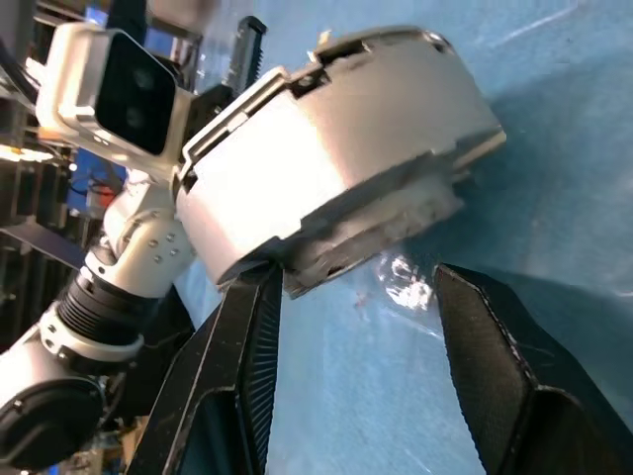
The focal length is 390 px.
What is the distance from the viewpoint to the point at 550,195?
106 millimetres

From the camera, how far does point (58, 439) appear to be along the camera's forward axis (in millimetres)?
241

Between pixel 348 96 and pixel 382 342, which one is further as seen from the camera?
pixel 382 342

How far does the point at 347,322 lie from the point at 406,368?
0.04m

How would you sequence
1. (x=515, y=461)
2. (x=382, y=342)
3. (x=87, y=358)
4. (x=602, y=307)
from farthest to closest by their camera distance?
(x=87, y=358)
(x=382, y=342)
(x=602, y=307)
(x=515, y=461)

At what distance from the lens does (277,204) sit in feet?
0.26

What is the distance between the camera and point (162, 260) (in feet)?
0.80

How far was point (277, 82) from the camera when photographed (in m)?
0.08

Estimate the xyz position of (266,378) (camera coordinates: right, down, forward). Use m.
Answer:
(-0.009, 0.026, 0.074)

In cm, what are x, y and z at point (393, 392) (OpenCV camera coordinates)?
(3.1, 5.9, 15.1)

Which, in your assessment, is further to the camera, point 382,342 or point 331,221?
point 382,342

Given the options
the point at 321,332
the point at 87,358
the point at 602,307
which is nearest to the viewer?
the point at 602,307

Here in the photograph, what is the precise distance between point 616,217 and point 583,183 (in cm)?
1.2

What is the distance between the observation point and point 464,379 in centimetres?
8.4

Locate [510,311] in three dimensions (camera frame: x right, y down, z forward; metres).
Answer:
(0.037, 0.013, 0.072)

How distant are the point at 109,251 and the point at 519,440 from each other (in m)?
0.23

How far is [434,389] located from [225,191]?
9.8 cm

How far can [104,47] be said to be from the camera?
0.14m

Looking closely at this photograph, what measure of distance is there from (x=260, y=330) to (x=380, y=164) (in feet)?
0.13

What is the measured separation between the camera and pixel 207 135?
9.1cm

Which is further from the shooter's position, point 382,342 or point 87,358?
point 87,358

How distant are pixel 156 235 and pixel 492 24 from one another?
200 mm

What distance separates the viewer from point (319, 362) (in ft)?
0.66
